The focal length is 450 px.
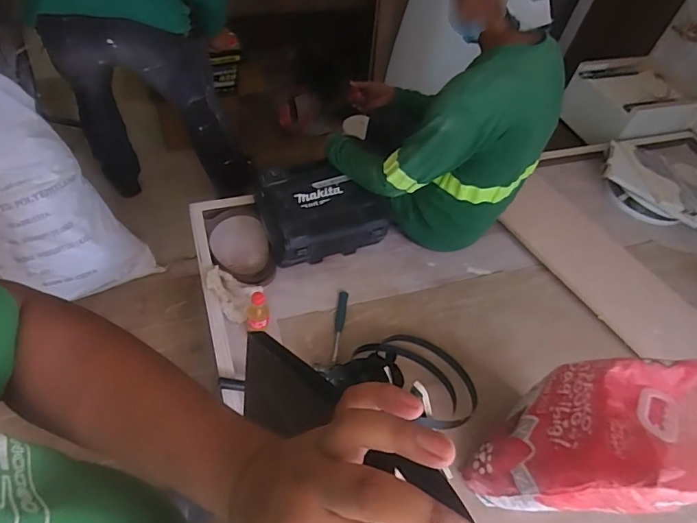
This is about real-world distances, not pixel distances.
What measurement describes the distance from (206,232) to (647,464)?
1119mm

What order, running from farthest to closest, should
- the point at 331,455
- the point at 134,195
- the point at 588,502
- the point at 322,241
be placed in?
the point at 134,195 → the point at 322,241 → the point at 588,502 → the point at 331,455

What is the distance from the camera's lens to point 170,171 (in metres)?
1.93

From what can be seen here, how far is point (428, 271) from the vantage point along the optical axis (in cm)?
132.3

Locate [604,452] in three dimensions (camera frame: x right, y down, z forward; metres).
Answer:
(0.383, 0.287, 0.722)

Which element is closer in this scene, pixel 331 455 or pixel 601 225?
pixel 331 455

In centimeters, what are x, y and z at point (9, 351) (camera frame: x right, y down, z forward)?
(-23.6, 6.3, 30.0)

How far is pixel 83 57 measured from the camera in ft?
3.58

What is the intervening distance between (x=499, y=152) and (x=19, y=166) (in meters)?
1.25

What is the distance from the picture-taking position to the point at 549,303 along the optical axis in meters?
1.31

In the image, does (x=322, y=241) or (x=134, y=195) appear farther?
(x=134, y=195)

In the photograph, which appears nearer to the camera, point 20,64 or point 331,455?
point 331,455

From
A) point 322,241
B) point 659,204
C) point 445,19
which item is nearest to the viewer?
point 322,241

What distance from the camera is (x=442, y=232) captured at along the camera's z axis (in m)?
1.27

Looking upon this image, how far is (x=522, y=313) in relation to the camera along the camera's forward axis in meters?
1.28

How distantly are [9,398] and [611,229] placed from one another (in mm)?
1655

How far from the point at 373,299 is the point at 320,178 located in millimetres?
370

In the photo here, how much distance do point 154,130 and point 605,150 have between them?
172.8 centimetres

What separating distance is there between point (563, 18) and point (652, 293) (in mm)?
1598

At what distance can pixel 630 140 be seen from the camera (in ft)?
5.81

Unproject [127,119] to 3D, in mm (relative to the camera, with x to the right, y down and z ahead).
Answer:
(-882, -566, 1724)

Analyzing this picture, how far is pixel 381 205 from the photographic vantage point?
1.28m

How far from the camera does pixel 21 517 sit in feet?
0.69
